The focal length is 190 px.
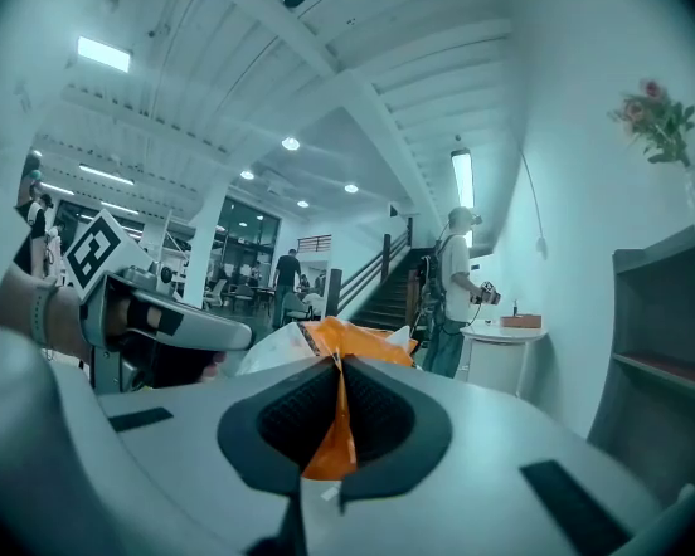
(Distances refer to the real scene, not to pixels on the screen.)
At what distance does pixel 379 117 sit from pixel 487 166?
1.62 metres

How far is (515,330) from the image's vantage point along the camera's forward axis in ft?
3.19

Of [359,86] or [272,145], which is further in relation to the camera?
[272,145]

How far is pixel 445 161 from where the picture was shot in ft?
6.54

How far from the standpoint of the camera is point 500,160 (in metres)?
1.69

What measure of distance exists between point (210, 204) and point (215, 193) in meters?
0.20

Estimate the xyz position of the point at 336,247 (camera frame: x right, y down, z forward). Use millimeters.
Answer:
(-202, -580, 3526)

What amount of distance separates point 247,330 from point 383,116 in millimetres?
1968

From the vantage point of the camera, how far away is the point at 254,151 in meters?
1.85

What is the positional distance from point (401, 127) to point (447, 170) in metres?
0.97

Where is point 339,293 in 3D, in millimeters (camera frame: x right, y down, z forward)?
(-152, 294, 3521)

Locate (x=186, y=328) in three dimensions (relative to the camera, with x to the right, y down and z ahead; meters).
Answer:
(-0.114, 0.039, 0.111)

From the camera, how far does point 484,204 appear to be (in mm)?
2738

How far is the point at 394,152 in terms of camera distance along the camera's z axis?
5.749 ft

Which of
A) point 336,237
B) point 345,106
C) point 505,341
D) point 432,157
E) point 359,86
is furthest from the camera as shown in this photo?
point 336,237

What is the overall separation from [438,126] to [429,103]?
304 mm

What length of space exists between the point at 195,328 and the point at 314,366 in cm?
9.5

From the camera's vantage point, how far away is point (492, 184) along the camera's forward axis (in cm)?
217.4

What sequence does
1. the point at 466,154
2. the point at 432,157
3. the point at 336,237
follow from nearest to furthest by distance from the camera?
the point at 466,154 → the point at 432,157 → the point at 336,237

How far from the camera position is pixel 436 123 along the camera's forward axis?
1.47 metres

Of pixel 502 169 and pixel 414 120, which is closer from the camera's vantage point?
pixel 414 120

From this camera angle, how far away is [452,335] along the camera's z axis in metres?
1.31

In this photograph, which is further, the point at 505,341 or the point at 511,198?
the point at 511,198
